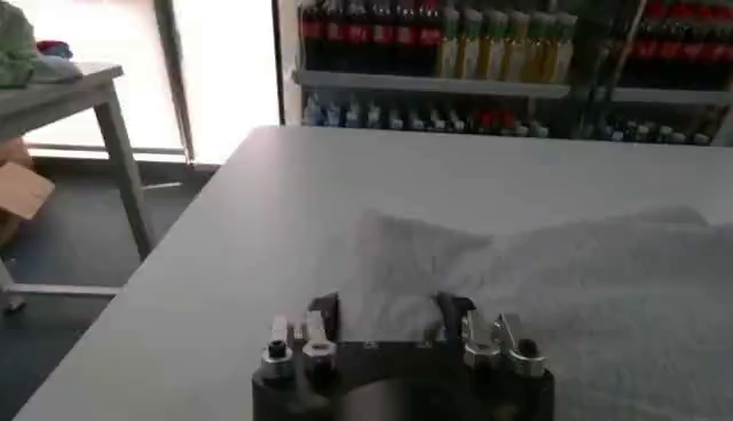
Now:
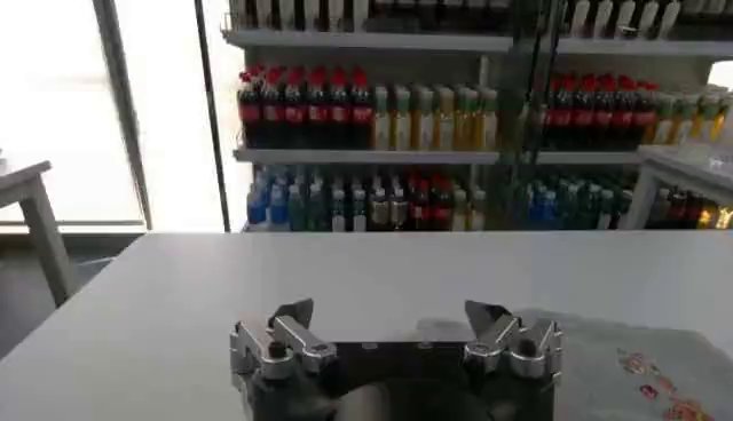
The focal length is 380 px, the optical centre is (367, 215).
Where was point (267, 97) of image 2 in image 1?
[331, 14]
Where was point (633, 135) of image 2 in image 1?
[723, 72]
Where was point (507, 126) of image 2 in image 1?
[584, 58]
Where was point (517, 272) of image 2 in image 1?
[660, 179]
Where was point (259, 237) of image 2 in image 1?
[375, 135]
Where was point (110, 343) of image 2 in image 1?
[277, 211]
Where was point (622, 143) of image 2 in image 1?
[709, 81]
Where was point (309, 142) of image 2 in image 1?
[371, 66]
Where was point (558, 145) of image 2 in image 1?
[634, 81]
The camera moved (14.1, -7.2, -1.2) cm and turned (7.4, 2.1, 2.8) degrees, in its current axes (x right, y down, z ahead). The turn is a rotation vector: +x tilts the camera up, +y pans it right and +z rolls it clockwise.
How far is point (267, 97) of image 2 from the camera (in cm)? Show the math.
Same point in image 1: (331, 14)
Lens distortion: small
With the camera's turn undone = (331, 14) rotated by (-7.4, -2.1, -2.8) degrees = (311, 75)
Parallax in x = 311 - 267 = 44 px
Pixels from centre = 311 - 367 = -56 px
Depth = (focal length * move right - pixels from centre * move ahead) / parallax = (380 * 14.1 - (-56) * (-1.2)) / 44 = (5358 - 67.2) / 44 = 5290.8 / 44 = 120.2 cm
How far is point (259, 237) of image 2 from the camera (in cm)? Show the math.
Same point in image 1: (375, 135)
Lens distortion: small
With the camera's turn undone = (375, 135) rotated by (-7.4, -2.1, -2.8) degrees = (358, 185)
Parallax in x = 358 - 259 = 99 px
Pixels from centre = 358 - 367 = -9 px
Depth = (focal length * move right - pixels from centre * move ahead) / parallax = (380 * 14.1 - (-9) * (-1.2)) / 99 = (5358 - 10.8) / 99 = 5347.2 / 99 = 54.0 cm
